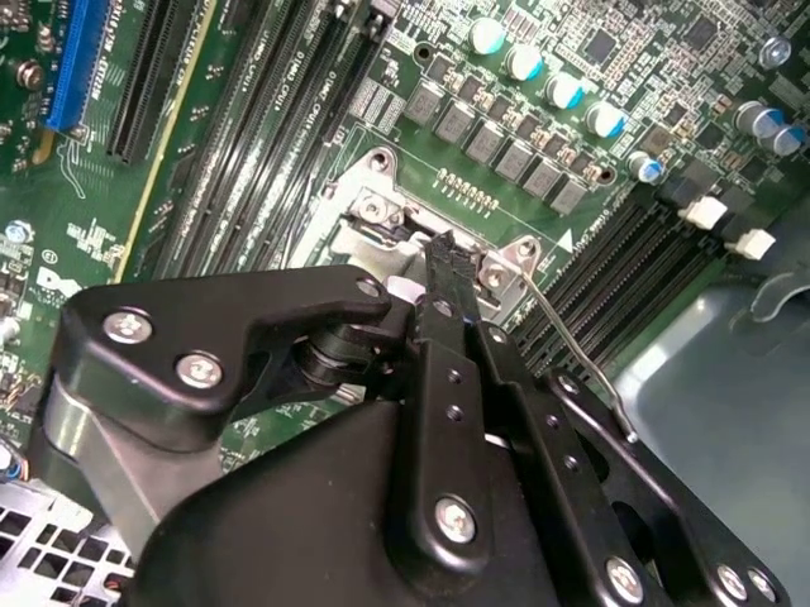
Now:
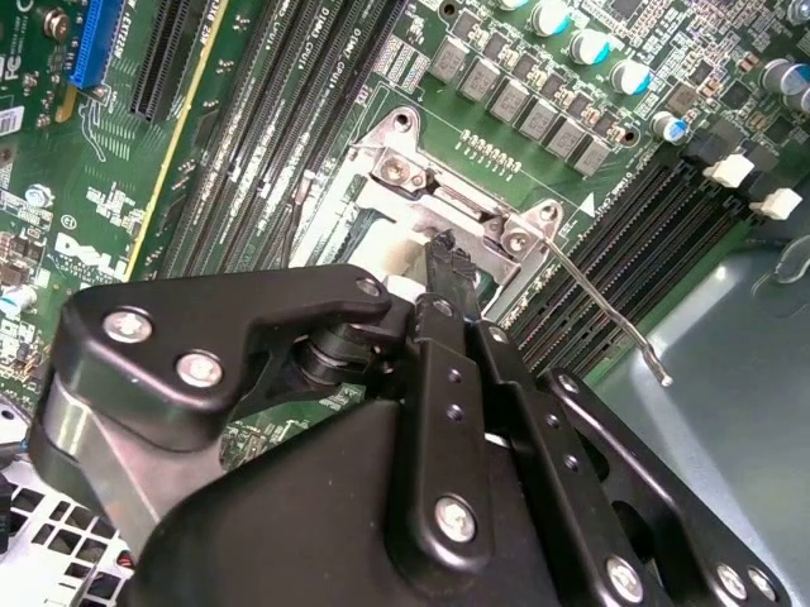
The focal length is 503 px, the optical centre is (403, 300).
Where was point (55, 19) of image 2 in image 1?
[28, 70]
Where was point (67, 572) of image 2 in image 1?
[53, 596]
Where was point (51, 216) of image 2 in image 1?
[32, 251]
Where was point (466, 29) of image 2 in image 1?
[441, 72]
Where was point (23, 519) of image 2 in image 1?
[9, 542]
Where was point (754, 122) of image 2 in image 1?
[729, 161]
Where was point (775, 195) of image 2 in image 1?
[748, 235]
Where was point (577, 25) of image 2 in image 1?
[551, 69]
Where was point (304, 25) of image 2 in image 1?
[280, 68]
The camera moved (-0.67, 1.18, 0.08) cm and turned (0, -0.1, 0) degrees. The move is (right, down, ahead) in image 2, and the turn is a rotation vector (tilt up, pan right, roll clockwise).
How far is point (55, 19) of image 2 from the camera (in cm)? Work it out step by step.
Match in image 1: (28, 70)
Lens distortion: small
Without the rotation = (28, 70) rotated by (0, 0.1, 0) degrees = (29, 70)
Shift in y = 70 - 19 = 51 px
Pixels from centre = 70 - 300 = -230 px
Depth = (focal length × move down - pixels from centre × move ahead) / shift = (503 × 1.18 - (-230) × 0.08) / 51 = (593.54 - (-18.4)) / 51 = 611.94 / 51 = 12.0 cm
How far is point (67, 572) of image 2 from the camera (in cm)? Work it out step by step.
Match in image 1: (53, 596)
Lens distortion: small
Without the rotation = (53, 596) rotated by (0, 0.1, 0) degrees = (54, 596)
Shift in y = 596 - 572 = 24 px
Pixels from centre = 596 - 300 = 296 px
Depth = (focal length × move down - pixels from centre × move ahead) / shift = (503 × 1.18 - 296 × 0.08) / 24 = (593.54 - 23.68) / 24 = 569.86 / 24 = 23.7 cm
